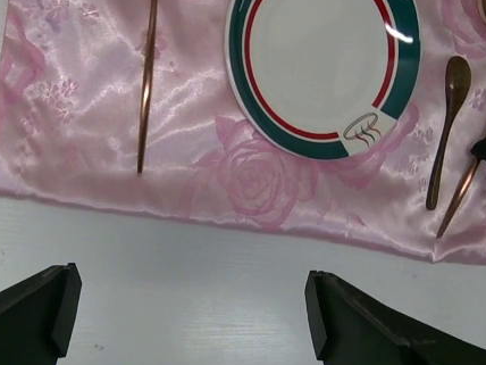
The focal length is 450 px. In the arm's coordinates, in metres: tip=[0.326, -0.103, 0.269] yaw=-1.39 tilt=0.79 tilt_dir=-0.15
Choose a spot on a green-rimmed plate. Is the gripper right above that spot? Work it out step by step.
Green-rimmed plate: at (323, 49)
Where the gripper would land: (113, 207)
Error right in the picture ≈ 0.196 m
Error up in the picture ≈ 0.144 m
Picture right, in the arm's axes = (cos(yaw), sin(yaw)) = (cos(-1.39), sin(-1.39)) = (0.180, -0.984)
Picture up, in the arm's axes = (-sin(yaw), cos(yaw)) = (0.984, 0.180)
Move = error right * picture right + error up * picture up = 0.196 * (0.180, -0.984) + 0.144 * (0.984, 0.180) = (0.177, -0.167) m
Goal = tip + move = (0.326, -0.103) + (0.177, -0.167) = (0.503, -0.270) m
Length of the move = sqrt(0.177^2 + (-0.167)^2) = 0.243 m
Lined up (within 0.02 m)? 0.243 >= 0.02, so no
